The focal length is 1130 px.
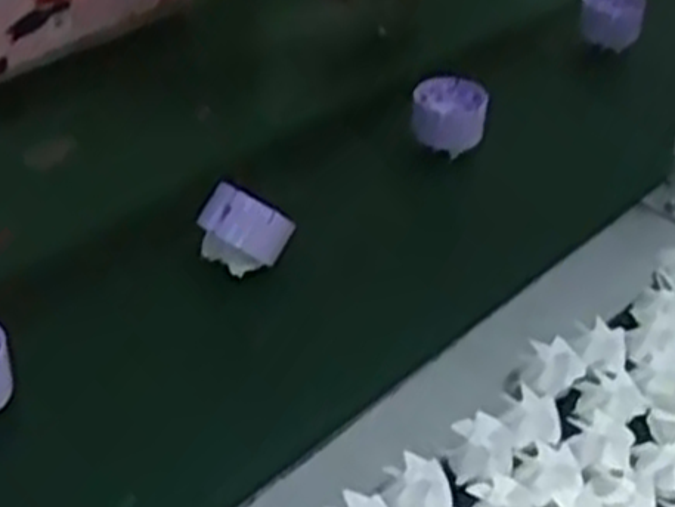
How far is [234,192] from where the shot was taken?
0.610m

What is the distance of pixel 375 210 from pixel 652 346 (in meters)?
0.290

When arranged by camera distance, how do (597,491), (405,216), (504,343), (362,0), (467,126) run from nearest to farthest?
(597,491), (504,343), (467,126), (405,216), (362,0)

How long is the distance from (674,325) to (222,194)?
24.6 cm

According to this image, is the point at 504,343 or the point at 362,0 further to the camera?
the point at 362,0

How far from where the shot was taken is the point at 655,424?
50.1 centimetres

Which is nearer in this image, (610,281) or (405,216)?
(610,281)

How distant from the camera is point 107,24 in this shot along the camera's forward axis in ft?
2.698

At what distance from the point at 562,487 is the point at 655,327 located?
0.116 metres

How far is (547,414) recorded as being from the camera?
512 mm

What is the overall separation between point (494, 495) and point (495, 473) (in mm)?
16

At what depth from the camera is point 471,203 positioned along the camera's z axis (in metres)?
0.791

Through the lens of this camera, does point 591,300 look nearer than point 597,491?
No

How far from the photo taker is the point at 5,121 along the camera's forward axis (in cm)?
72.0

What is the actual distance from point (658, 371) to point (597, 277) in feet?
0.355

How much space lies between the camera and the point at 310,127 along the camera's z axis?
2.581ft

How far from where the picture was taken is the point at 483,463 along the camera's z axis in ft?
1.595

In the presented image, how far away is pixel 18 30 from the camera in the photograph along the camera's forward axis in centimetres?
77.5

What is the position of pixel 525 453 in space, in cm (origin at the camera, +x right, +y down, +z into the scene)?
(8.2, 8.7, 48.9)

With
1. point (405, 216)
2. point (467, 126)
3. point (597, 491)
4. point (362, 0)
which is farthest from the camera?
point (362, 0)

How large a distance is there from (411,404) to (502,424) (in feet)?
0.181

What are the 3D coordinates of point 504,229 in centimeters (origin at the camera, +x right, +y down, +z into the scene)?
(11.5, -1.6, 77.8)

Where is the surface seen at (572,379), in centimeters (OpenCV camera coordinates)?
(11.1, 6.0, 53.1)
